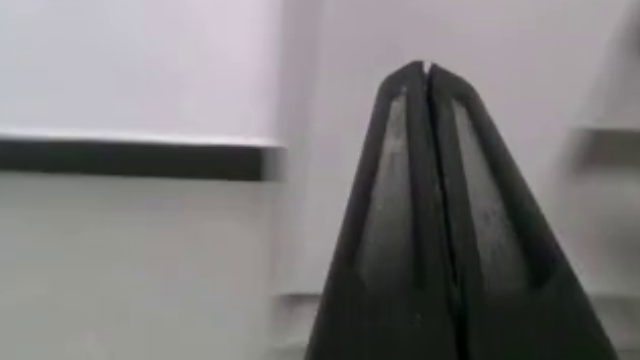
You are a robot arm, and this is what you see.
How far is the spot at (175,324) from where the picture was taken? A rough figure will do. ~79 centimetres
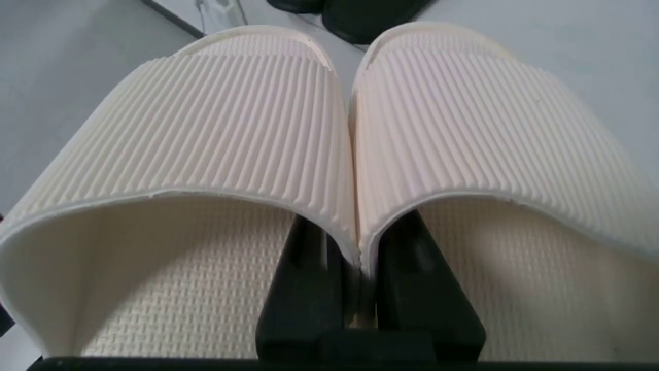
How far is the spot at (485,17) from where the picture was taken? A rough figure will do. ~33 centimetres
